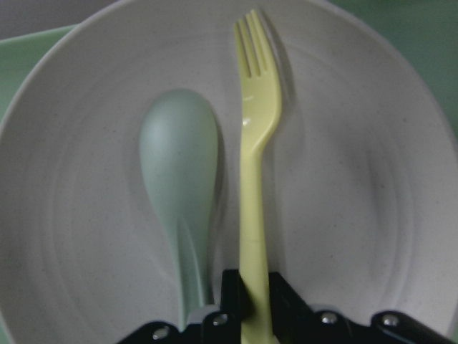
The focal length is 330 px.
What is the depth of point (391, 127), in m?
0.14
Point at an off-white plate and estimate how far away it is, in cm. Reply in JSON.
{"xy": [358, 180], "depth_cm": 15.2}
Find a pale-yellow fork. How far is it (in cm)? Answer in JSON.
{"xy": [254, 144], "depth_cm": 15.0}
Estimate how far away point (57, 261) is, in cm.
15.9
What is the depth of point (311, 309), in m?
0.12
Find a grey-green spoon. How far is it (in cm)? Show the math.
Location: (179, 165)
Edge pixels: (180, 89), (180, 327)
Span in the image = 327 - 89 = 238 px
Actual span ≈ 10.2 cm
Depth = focal length * actual span / span in the image = 330 * 10.2 / 238 = 14.1 cm
